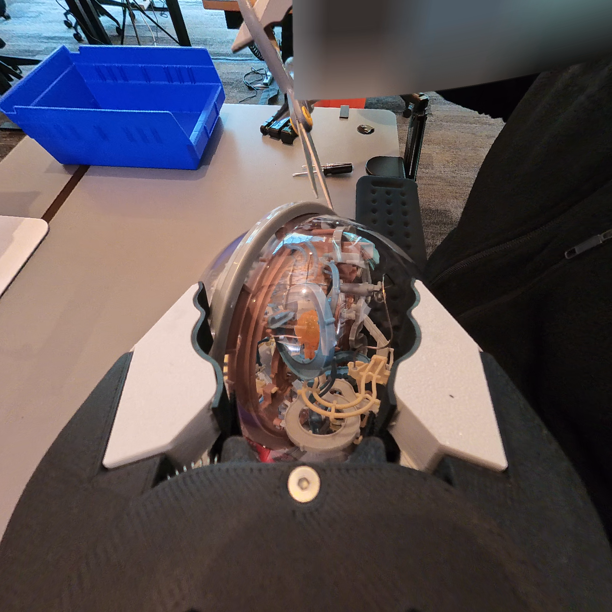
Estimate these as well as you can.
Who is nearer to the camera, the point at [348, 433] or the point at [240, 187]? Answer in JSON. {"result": "point at [348, 433]"}
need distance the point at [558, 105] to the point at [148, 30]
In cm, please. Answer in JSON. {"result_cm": 387.6}
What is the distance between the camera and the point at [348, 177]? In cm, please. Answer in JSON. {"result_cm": 46.1}
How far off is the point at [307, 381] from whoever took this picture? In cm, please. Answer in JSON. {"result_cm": 13.6}
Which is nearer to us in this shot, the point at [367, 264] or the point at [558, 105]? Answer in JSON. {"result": "point at [367, 264]"}
